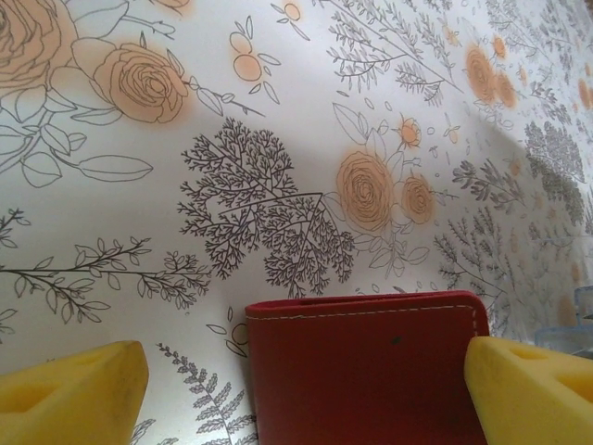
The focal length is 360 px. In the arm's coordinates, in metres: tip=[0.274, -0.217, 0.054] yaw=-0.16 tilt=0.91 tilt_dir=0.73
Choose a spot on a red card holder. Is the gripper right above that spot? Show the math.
Red card holder: pixel (350, 370)
Where the gripper would land: (244, 343)
Offset right in the picture ≈ 0.019 m
Offset up in the picture ≈ -0.007 m
Picture right, in the arm's axes = (cos(yaw), sin(yaw)) = (cos(-0.16), sin(-0.16)) = (0.987, -0.159)
Picture up, in the arm's axes = (-sin(yaw), cos(yaw)) = (0.159, 0.987)
Move = offset right × picture right + offset up × picture up = 0.019 × (0.987, -0.159) + (-0.007) × (0.159, 0.987) = (0.018, -0.010) m
Goal = tip + move = (0.274, -0.217) + (0.018, -0.010) = (0.292, -0.227) m
Length of the move = √(0.018² + (-0.010)²) = 0.021 m
Lined up (within 0.02 m)? 0.021 ≥ 0.02, so no
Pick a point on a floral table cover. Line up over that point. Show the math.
Floral table cover: pixel (210, 158)
Where the gripper would land: (244, 343)
Offset right in the picture ≈ -0.011 m
Offset up in the picture ≈ 0.064 m
Picture right, in the arm's axes = (cos(yaw), sin(yaw)) = (cos(-0.16), sin(-0.16)) = (0.987, -0.159)
Picture up, in the arm's axes = (-sin(yaw), cos(yaw)) = (0.159, 0.987)
Move = offset right × picture right + offset up × picture up = -0.011 × (0.987, -0.159) + 0.064 × (0.159, 0.987) = (-0.001, 0.065) m
Goal = tip + move = (0.274, -0.217) + (-0.001, 0.065) = (0.273, -0.152) m
Length of the move = √((-0.001)² + 0.065²) = 0.065 m
Lined up before moving (within 0.02 m)? 0.065 ≥ 0.02, so no
